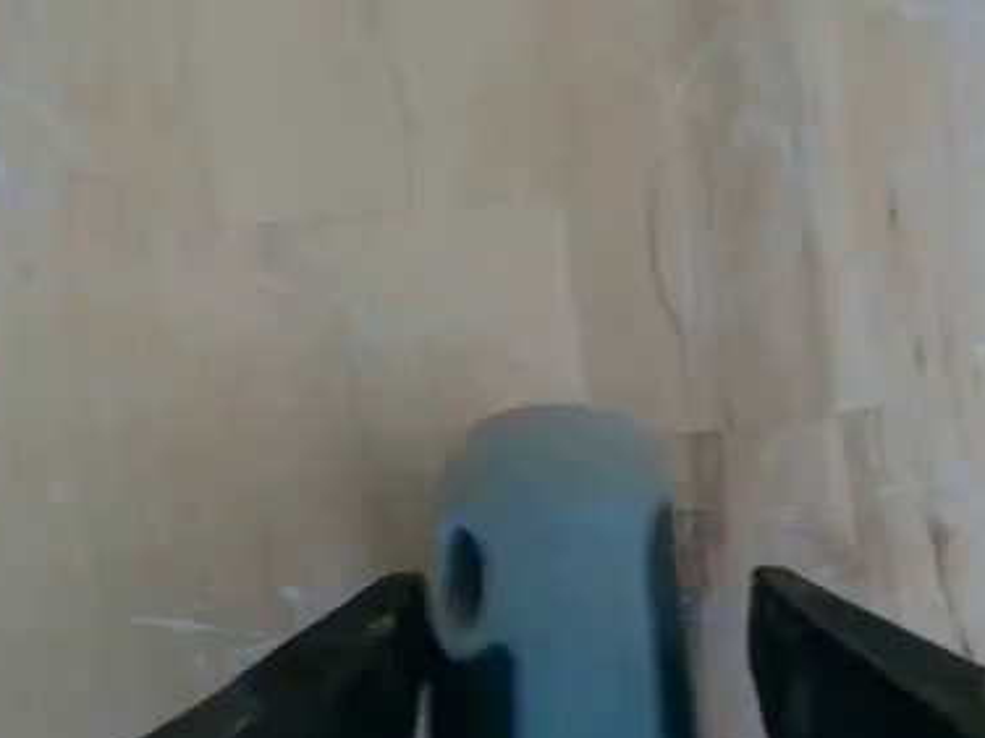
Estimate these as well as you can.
Prompt: Tell me how far the end effector's fingertips are from the handle seen at (x=556, y=652). In millimetres, please.
Response: 18 mm

